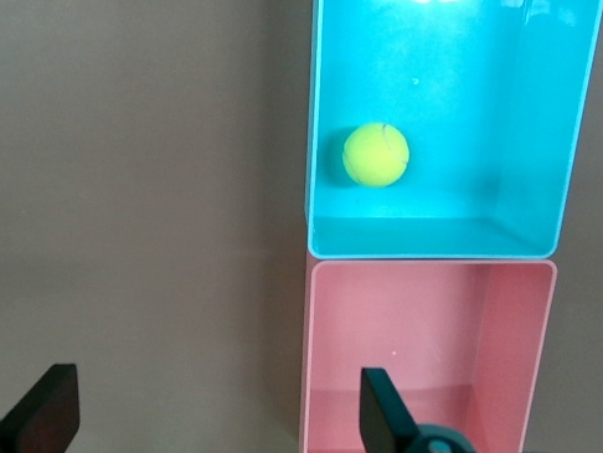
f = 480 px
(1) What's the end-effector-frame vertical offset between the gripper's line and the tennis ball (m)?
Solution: Up 0.075 metres.
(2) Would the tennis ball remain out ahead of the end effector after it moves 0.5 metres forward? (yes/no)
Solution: No.
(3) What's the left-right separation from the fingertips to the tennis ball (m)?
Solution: Right 0.131 metres.
